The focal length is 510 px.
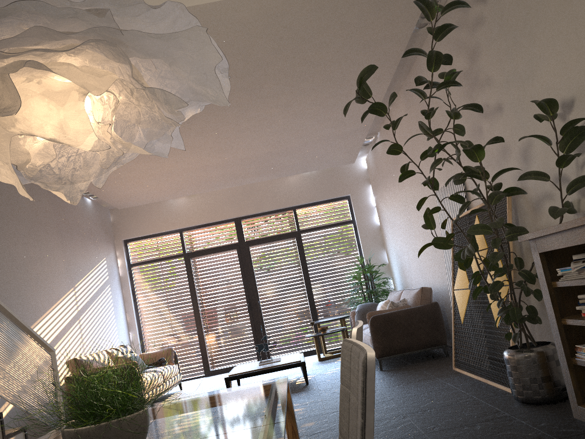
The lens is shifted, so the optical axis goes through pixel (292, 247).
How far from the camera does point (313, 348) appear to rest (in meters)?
9.80

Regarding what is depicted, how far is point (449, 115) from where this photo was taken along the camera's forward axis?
3.77 meters

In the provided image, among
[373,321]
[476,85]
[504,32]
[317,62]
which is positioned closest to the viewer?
[504,32]

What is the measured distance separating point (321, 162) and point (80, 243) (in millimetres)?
4319

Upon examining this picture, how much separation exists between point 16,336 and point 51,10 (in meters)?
3.59

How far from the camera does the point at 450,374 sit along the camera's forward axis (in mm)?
5247

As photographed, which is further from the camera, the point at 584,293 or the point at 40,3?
the point at 584,293

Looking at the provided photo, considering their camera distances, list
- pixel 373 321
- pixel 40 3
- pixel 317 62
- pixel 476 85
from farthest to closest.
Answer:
pixel 373 321 → pixel 317 62 → pixel 476 85 → pixel 40 3

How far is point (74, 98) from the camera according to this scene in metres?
1.38

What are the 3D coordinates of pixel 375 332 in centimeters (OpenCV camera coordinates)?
(104, 107, 634)

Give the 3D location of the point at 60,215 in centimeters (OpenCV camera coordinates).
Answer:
(-348, -47, 760)

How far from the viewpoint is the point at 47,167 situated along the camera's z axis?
5.41 ft

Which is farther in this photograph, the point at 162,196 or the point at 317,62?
the point at 162,196

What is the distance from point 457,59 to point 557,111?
168 centimetres

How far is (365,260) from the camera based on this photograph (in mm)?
9809

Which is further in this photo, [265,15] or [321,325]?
[321,325]

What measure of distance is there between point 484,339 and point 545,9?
9.00 ft

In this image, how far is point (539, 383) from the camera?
3.52 meters

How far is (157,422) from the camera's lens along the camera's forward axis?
70.5 inches

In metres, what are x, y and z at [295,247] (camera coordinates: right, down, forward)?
(0.06, 0.01, 10.02)

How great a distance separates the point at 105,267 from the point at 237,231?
2534 mm

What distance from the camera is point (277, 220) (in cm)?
1008

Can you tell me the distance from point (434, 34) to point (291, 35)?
4.55 ft
